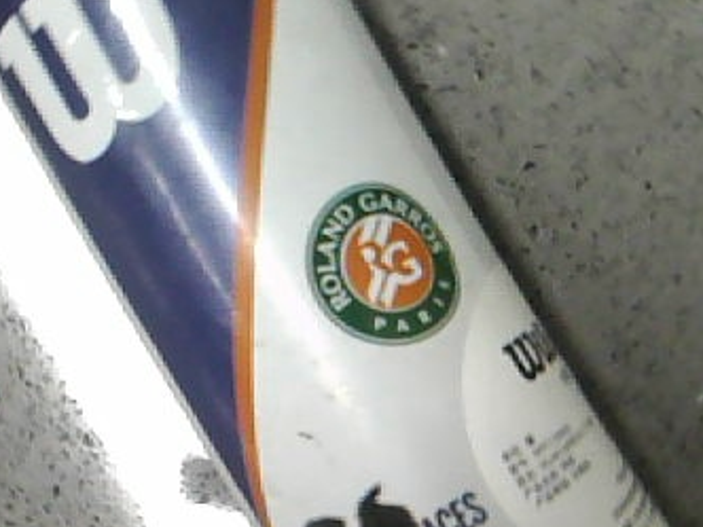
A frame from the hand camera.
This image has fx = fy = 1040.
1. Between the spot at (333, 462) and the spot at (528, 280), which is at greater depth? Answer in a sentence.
I'd go with the spot at (528, 280).
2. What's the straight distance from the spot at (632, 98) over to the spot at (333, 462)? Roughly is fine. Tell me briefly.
Just about 132 millimetres.
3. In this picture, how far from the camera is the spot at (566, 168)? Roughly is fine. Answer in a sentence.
That's 261 millimetres.
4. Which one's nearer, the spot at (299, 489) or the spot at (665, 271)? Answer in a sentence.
That's the spot at (299, 489).
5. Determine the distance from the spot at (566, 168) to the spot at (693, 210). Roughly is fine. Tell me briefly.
Looks like 33 millimetres.
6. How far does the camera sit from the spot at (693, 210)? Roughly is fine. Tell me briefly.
Looks like 260 millimetres.
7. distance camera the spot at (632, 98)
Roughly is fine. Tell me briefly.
Approximately 262 millimetres.
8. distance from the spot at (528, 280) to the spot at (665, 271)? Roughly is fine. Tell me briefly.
roughly 34 millimetres
